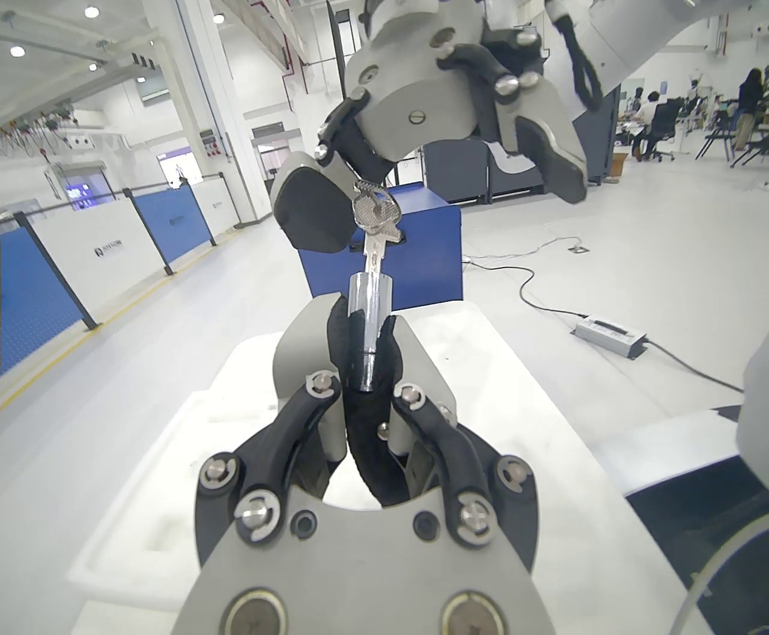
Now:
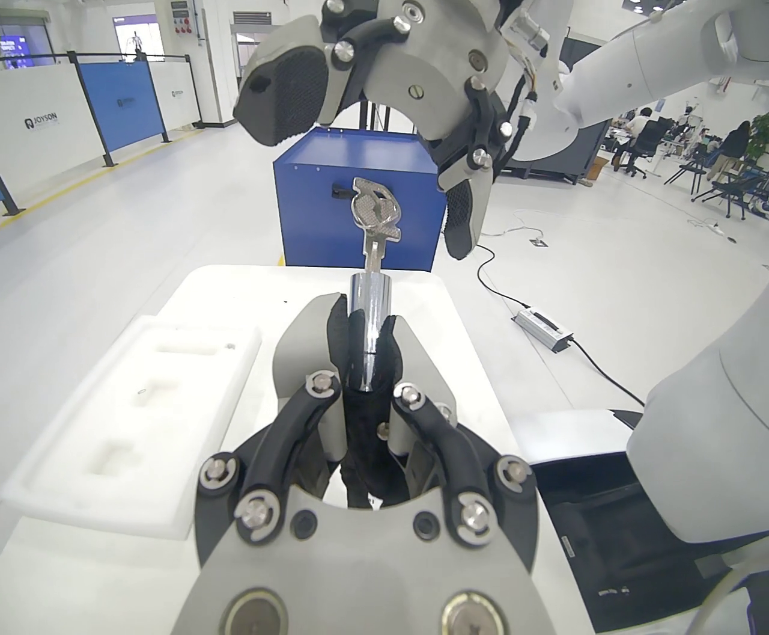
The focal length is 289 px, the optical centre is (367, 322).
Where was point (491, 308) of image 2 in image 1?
[544, 327]
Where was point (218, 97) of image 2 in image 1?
[251, 200]
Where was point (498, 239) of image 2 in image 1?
[534, 256]
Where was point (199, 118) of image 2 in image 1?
[238, 220]
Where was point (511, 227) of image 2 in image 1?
[544, 241]
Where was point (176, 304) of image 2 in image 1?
[225, 378]
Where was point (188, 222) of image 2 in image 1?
[238, 307]
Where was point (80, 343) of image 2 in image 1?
[153, 432]
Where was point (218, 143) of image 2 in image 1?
[256, 237]
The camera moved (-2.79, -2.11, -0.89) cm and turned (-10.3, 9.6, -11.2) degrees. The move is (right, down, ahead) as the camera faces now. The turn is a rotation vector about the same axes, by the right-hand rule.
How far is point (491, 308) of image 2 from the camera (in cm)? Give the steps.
In image 1: (544, 327)
Lens distortion: small
Without the rotation = (544, 327) rotated by (10.3, -9.6, 11.2) degrees = (485, 304)
Shift in x = 485 - 491 = -6 px, too small to triangulate
Depth ~ 169.1 cm
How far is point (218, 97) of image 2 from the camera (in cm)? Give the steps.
In image 1: (251, 200)
Lens distortion: too large to triangulate
Depth ~ 499.1 cm
